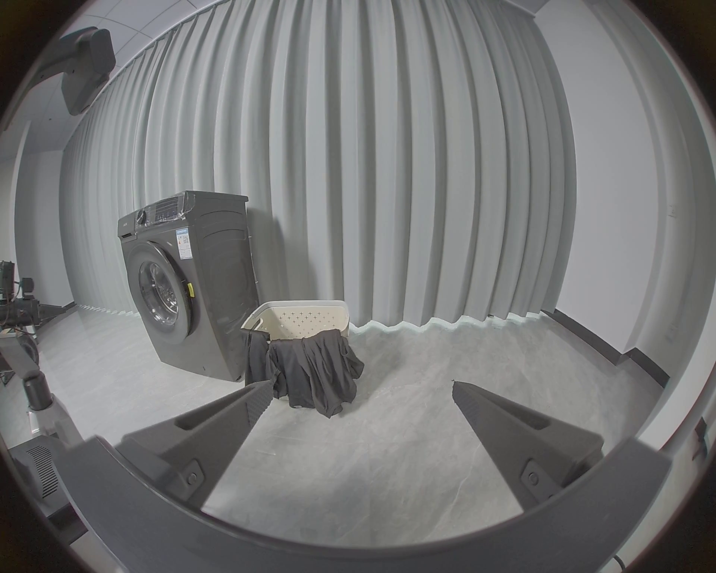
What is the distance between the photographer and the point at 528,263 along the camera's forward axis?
110.7 centimetres

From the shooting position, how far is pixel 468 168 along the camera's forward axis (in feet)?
2.987

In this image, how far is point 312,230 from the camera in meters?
1.104

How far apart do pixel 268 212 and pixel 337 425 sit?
3.790ft

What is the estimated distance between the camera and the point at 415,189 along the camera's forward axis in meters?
1.008

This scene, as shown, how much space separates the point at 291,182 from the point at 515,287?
63.93 inches

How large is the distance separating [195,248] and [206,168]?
0.820 meters

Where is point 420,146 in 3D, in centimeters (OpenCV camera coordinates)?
(34.8, -78.1, 91.0)

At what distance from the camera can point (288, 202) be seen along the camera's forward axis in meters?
0.998

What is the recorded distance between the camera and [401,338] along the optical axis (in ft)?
3.807

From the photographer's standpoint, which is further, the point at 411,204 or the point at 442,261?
the point at 442,261

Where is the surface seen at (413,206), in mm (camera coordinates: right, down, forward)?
(314, -460, 1048)

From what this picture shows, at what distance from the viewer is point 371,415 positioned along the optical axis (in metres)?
0.665

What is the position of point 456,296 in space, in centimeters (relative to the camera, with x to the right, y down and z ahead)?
(63.5, 6.3, 117.4)

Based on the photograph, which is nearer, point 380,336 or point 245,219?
point 245,219

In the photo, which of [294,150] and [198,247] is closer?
[198,247]

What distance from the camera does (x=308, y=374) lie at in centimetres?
57.8

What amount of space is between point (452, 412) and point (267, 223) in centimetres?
134.5

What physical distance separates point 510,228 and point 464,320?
71.4 centimetres

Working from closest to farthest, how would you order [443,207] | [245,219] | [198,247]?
[198,247]
[245,219]
[443,207]

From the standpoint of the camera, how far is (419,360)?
958mm

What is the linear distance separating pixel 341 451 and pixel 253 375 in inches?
15.49

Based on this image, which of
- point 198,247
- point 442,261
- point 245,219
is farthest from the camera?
point 442,261
